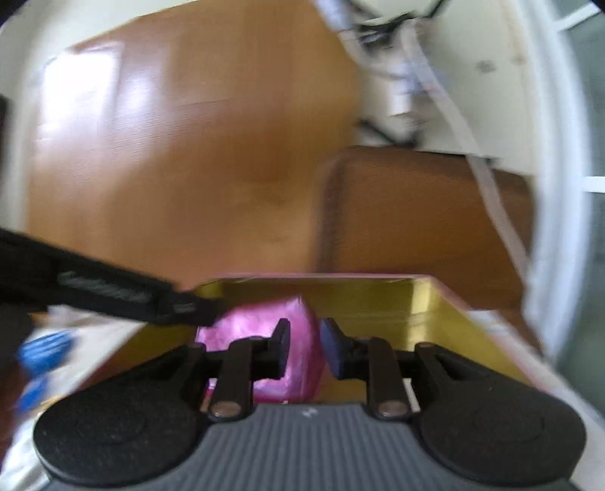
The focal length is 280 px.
From the lens, the spot at (438, 275) is about 35.5 cm away.
Of the spot at (170, 133) and the spot at (233, 360), the one sitting further away is the spot at (170, 133).
The real-world distance between the spot at (292, 114) and the spot at (388, 467) is approximately 35.5 cm.
Along the optical axis, the spot at (266, 145) is offset behind the spot at (388, 467) by 29.1 cm.
The estimated depth of the spot at (292, 114) from the camera is 31.7 cm.
